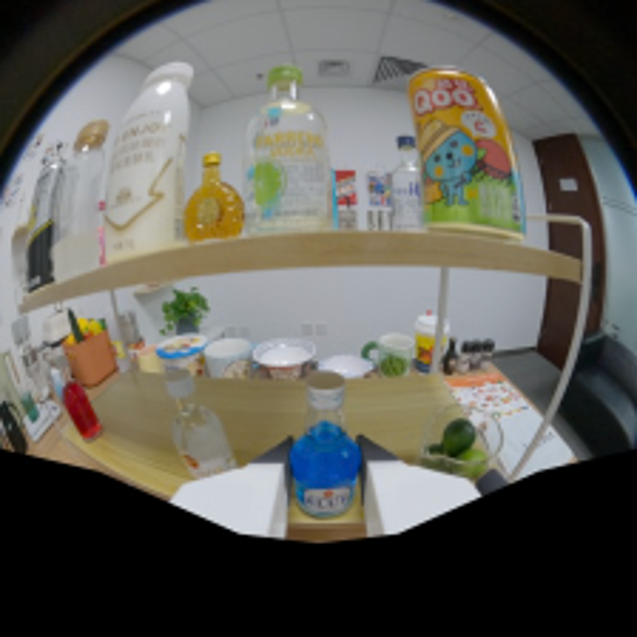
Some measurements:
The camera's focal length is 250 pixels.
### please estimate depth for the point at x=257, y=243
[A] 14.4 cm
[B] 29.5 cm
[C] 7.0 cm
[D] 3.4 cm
C

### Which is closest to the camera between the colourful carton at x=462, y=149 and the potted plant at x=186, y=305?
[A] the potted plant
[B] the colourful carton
B

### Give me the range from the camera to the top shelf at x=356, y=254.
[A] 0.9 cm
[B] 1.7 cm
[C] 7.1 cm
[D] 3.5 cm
C

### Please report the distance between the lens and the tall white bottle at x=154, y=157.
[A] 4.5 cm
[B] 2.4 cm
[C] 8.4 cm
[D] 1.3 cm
C

